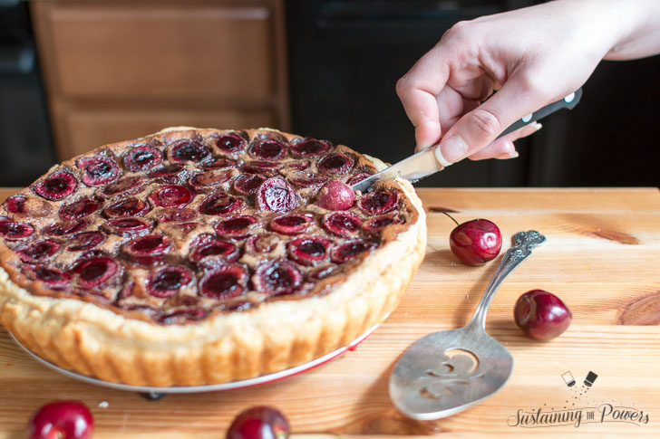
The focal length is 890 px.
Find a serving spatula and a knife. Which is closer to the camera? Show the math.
Serving spatula: at (457, 357), depth ≈ 45.5 cm
Knife: at (439, 162), depth ≈ 52.6 cm
Compare the depths: 45.5 < 52.6
Closer to the camera: serving spatula
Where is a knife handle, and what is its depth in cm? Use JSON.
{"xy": [526, 119], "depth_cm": 52.8}
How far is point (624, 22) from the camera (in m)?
0.549
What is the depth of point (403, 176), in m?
0.534
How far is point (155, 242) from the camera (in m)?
0.471
